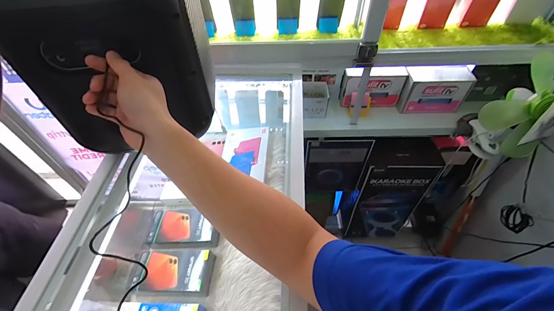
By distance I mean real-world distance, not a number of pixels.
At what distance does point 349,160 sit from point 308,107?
284mm

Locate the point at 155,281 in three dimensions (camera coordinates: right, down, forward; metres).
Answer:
(-0.278, 0.287, 0.621)

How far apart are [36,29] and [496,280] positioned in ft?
1.786

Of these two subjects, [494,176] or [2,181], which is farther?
[2,181]

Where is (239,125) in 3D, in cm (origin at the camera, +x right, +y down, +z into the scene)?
(-15.6, -12.7, 113.7)

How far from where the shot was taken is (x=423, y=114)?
1021mm

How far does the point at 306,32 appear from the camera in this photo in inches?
35.90

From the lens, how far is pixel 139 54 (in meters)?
0.390

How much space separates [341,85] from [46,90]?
0.860 meters

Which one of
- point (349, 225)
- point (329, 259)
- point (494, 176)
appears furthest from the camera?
point (349, 225)

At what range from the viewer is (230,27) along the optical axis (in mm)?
898

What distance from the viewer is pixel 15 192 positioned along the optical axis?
4.792 ft

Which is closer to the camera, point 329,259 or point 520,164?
point 329,259

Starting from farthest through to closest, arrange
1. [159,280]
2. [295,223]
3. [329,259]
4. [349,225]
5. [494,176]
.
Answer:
[349,225] > [494,176] > [159,280] > [295,223] > [329,259]

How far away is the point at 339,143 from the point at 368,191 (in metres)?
0.325

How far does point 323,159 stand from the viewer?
1085mm

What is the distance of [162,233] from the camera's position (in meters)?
0.702

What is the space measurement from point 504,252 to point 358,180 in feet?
1.845

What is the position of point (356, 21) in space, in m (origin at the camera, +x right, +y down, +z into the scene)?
(0.268, -0.453, 0.920)

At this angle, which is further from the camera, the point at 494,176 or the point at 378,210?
the point at 378,210

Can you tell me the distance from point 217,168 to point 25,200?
5.783ft

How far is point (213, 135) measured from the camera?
37.08 inches

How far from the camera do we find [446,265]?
8.98 inches
